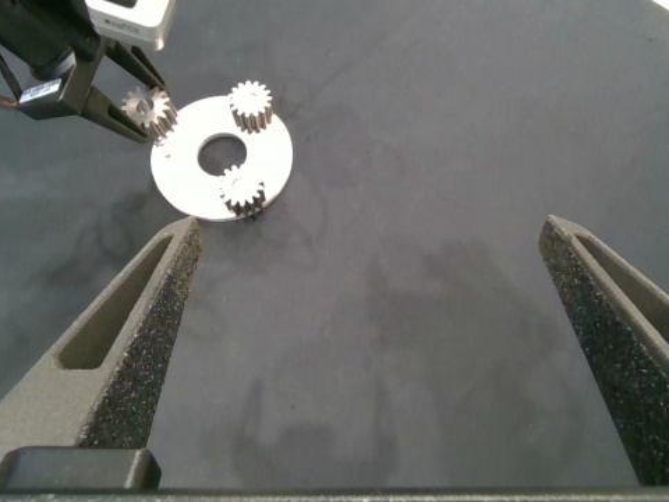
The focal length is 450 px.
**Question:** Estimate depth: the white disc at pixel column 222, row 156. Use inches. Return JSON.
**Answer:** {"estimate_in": 17.7}

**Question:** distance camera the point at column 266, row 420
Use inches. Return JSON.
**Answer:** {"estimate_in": 14.5}

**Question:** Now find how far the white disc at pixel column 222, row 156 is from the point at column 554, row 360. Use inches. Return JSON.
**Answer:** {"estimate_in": 14.2}

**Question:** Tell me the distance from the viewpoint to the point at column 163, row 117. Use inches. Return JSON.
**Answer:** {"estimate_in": 15.3}

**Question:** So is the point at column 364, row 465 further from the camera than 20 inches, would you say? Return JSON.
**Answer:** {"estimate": false}

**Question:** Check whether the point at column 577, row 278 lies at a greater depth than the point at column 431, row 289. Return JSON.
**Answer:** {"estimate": false}

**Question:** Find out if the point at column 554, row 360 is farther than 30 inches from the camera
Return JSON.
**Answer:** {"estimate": false}

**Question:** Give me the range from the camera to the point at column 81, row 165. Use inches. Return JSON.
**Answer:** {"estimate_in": 17.3}

